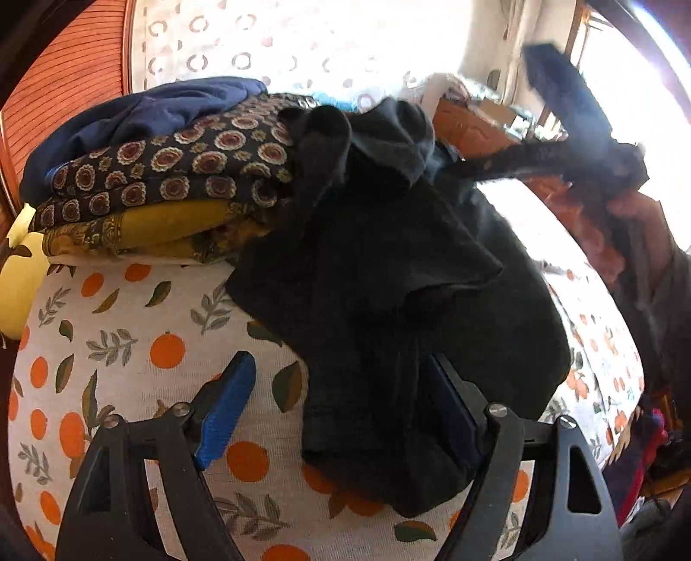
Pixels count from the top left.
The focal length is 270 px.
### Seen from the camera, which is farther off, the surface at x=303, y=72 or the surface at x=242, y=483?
Of the surface at x=303, y=72 and the surface at x=242, y=483, the one with the larger depth is the surface at x=303, y=72.

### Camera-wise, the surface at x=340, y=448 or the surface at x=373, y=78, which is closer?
Of the surface at x=340, y=448 and the surface at x=373, y=78, the lower depth value goes to the surface at x=340, y=448.

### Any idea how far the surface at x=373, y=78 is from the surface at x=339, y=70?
Measured in 3D, the distance from the surface at x=373, y=78 to the surface at x=339, y=70 is 25.7 cm.

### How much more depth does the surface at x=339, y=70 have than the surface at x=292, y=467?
In this image, the surface at x=339, y=70 is behind the surface at x=292, y=467 by roughly 130.9 cm.

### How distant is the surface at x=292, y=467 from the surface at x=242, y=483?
Straight-line distance, the surface at x=242, y=483 to the surface at x=292, y=467: 2.4 cm.

